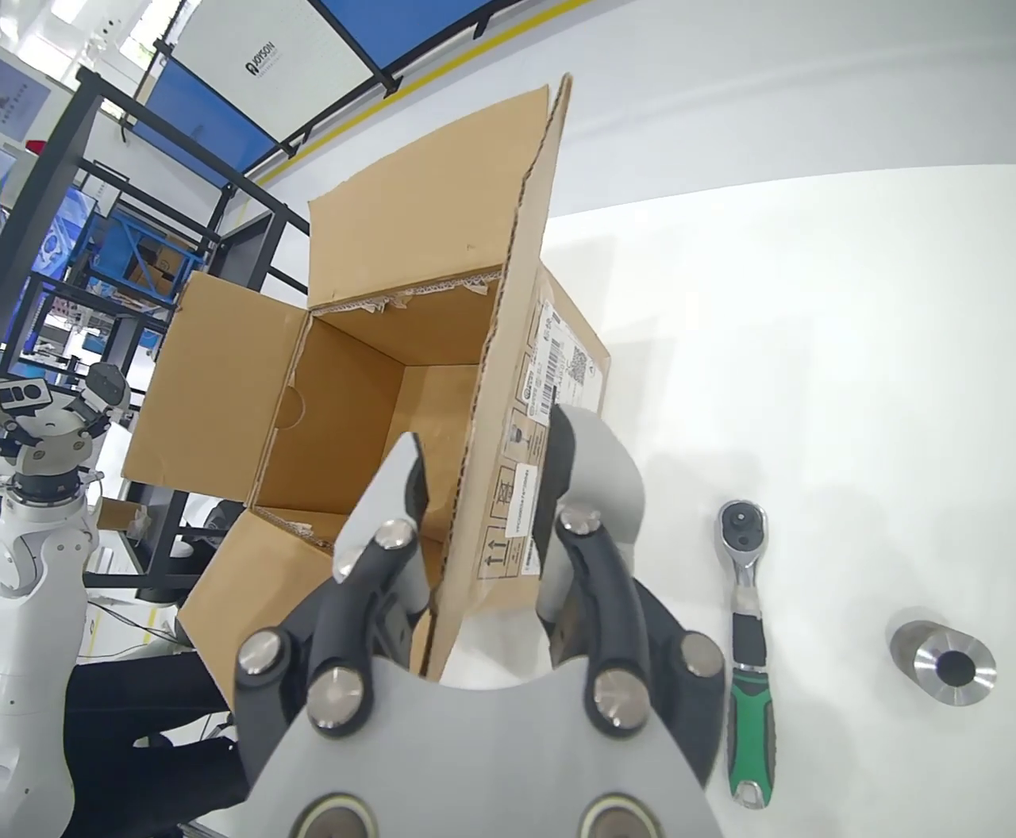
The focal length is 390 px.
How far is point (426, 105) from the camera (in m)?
2.112
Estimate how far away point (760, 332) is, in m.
0.312
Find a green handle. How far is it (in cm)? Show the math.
Position in the image: (745, 633)
Opposite edges: (740, 501), (753, 809)
Apparent size = √((753 - 740)² + (809 - 501)²) = 308 px
Real size ≈ 19.6 cm
Depth = focal length × real size / apparent size = 390 × 19.6 / 308 = 24.8 cm
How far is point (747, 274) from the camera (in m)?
0.330
